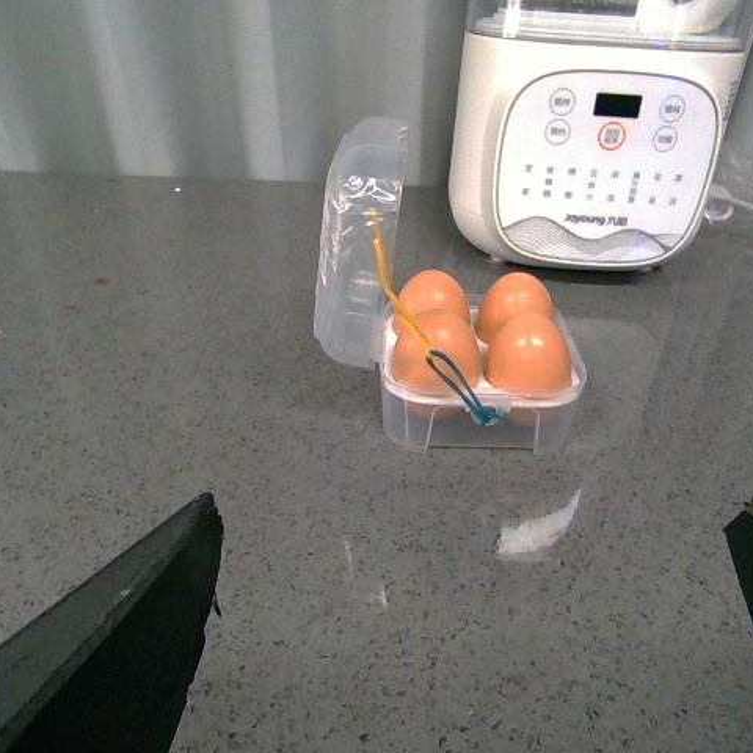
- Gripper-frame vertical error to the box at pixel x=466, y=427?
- down: 3.9 in
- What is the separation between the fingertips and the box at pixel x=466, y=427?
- 7.8 in
